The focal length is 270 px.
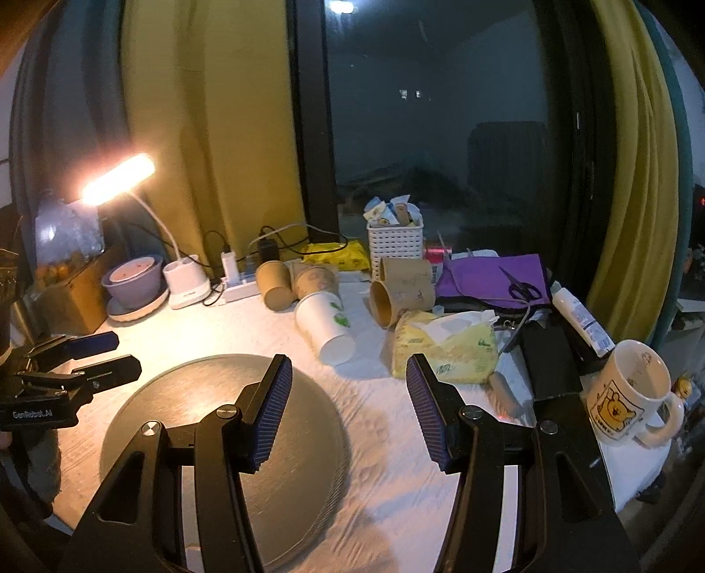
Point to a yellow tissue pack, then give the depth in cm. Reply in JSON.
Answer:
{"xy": [440, 348], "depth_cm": 27.5}

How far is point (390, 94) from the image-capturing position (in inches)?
20.09

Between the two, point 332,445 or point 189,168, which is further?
point 189,168

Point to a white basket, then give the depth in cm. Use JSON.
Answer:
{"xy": [394, 240], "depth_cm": 47.2}

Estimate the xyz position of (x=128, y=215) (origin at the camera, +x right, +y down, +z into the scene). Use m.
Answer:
(-0.541, -0.179, 0.481)

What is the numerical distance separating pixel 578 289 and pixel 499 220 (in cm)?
41.2

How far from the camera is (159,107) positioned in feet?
1.098

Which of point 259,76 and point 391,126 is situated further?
point 391,126

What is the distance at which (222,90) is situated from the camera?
1.189ft

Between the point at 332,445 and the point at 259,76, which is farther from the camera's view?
the point at 259,76

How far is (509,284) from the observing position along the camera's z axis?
1.322 feet

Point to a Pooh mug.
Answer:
[625,396]

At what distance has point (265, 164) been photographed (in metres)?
0.464

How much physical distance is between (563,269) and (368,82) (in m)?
0.875

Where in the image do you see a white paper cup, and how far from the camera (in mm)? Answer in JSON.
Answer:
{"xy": [324, 326], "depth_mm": 328}

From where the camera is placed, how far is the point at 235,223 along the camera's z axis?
1.714ft

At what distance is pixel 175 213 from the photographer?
0.468m

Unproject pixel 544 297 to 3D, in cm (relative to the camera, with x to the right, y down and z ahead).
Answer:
(32.0, 1.4, 35.9)

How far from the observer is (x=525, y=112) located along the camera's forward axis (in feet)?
1.969

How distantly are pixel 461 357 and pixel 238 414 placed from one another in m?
0.253

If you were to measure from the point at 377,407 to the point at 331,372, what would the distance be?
80 millimetres
